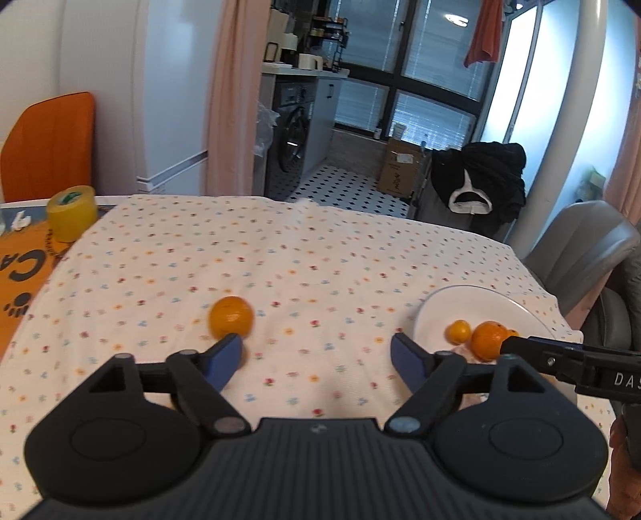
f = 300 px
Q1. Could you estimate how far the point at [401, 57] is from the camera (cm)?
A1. It's about 204.9 centimetres away.

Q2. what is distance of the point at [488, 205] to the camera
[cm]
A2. Estimated at 102.0 centimetres.

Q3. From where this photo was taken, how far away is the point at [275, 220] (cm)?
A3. Roughly 39.1 centimetres from the viewpoint.

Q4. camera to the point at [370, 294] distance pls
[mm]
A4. The camera is 325 millimetres from the point at [370, 294].

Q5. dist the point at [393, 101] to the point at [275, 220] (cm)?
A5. The distance is about 250.5 centimetres.

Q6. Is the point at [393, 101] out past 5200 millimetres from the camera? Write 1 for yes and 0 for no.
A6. 0

